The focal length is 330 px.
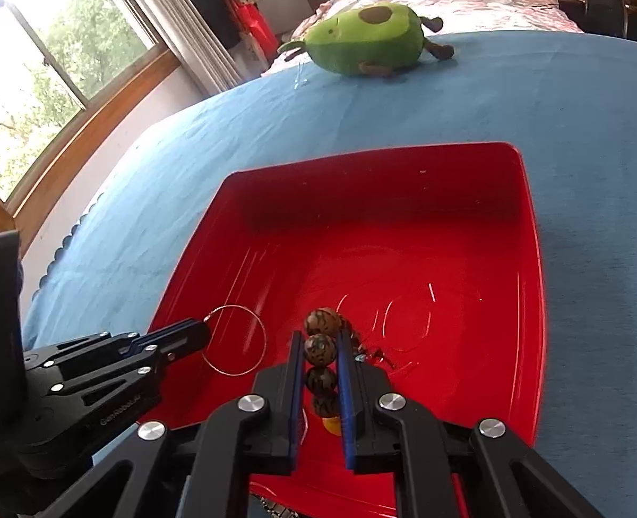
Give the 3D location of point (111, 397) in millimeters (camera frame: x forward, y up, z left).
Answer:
(115, -62, 93)

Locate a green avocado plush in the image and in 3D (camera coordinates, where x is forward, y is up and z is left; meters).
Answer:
(368, 35), at (0.378, 0.313, -0.070)

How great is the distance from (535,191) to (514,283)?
0.09 metres

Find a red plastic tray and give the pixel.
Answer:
(527,266)

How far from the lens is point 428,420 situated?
66 mm

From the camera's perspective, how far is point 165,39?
1.50 metres

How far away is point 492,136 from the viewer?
27.7cm

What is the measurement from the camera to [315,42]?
0.42m

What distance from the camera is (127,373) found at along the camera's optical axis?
14.3 cm

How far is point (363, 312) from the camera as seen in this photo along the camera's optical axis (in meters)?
0.24

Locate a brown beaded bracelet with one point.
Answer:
(321,349)

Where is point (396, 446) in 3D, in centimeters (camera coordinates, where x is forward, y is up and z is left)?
(6.4, -4.2, -1.8)

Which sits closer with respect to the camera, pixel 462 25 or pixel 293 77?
pixel 293 77

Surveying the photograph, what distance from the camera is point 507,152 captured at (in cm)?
18.2

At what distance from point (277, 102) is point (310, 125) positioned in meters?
0.14

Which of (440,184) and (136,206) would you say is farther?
(136,206)

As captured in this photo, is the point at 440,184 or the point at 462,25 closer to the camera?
the point at 440,184

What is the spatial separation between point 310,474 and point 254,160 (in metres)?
0.38

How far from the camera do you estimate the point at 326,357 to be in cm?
10.9

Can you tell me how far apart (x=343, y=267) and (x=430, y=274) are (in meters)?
0.07

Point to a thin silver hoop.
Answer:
[235,341]
